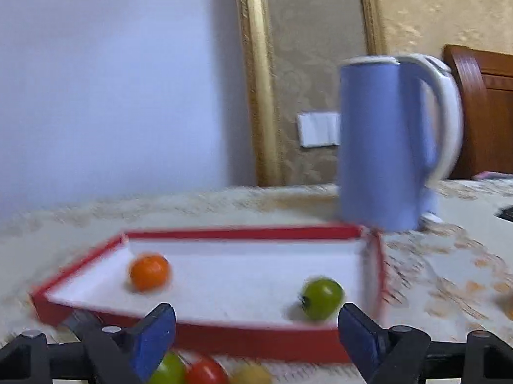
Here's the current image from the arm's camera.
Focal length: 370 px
In the frame, is the red tray at (x=212, y=332) to the right or to the left of the green tomato at (x=322, y=298)? Left
Quick one: is the green tomato at (x=322, y=298) closer to the lens than the blue kettle, or farther? Closer
if the fingers only open to 5 cm, is the green tomato at (x=322, y=298) too wide for them? No
In this wrist photo, which way must the blue kettle be shifted sideways to sit at the horizontal centre? Left
Okay, so there's the red tray at (x=212, y=332). Is the blue kettle closer to the camera than that, or farther? Farther
Which direction in the image, down or up, should the red tray at (x=212, y=332) be moved toward the blue kettle? Up
If the robot picked up the green tomato at (x=322, y=298), which way would it have to carry it in the image to reach the blue kettle, down or up? Up
